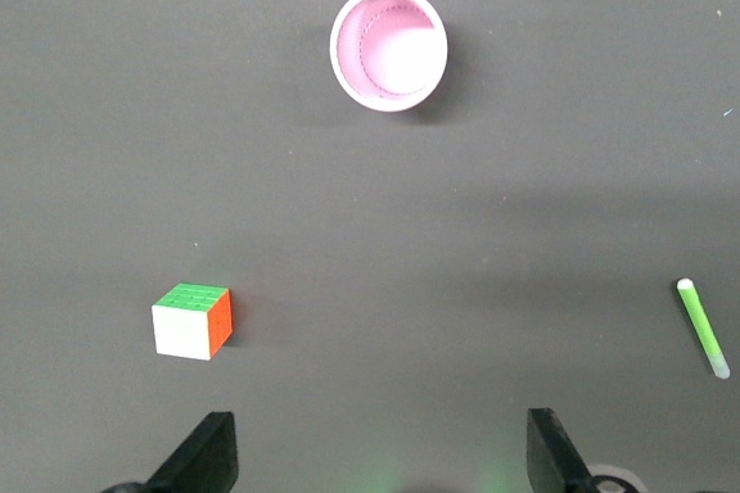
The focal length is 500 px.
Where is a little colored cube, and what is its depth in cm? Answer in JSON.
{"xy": [192, 321], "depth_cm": 53.7}
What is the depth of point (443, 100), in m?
0.48
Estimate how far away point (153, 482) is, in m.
0.12
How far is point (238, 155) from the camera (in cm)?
51.6
